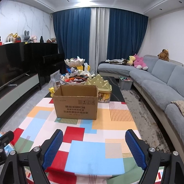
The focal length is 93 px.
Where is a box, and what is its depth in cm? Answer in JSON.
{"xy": [76, 102], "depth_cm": 45.7}
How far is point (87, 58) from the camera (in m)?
2.592
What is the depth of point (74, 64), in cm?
77.6
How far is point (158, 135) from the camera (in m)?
0.865
